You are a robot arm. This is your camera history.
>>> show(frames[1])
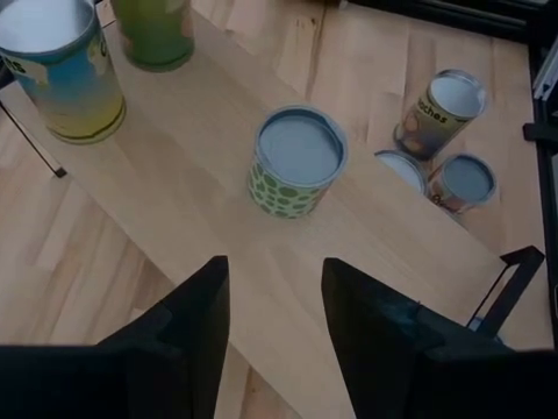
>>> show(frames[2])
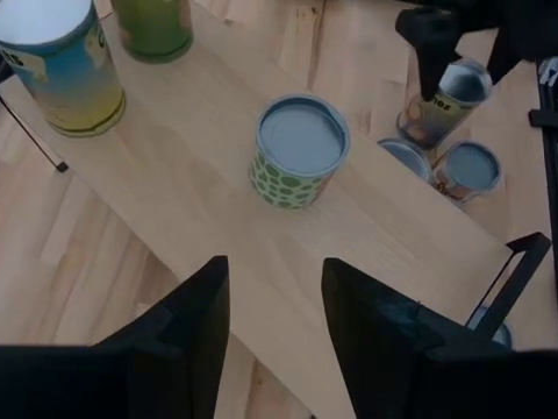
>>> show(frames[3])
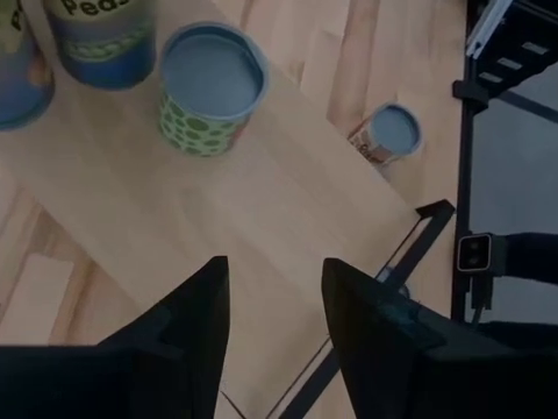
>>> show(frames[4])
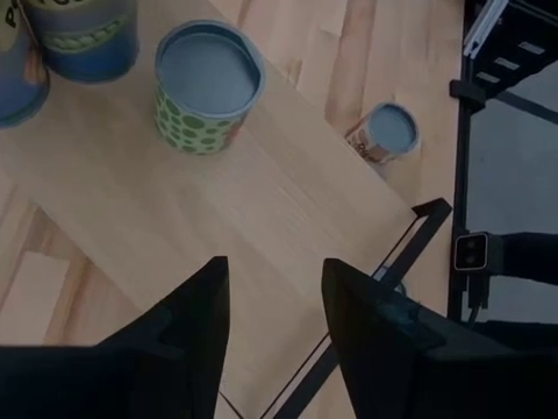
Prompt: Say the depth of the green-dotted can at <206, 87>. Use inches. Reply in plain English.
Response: The depth is 8.5 inches.

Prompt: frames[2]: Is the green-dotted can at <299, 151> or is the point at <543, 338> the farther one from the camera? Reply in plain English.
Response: The point at <543, 338>, it's more distant.

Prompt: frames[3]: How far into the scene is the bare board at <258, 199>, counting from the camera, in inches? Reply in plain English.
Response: About 10.6 inches from the camera.

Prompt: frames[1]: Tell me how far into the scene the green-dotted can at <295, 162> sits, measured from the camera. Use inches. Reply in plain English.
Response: Roughly 10.1 inches from the viewpoint.

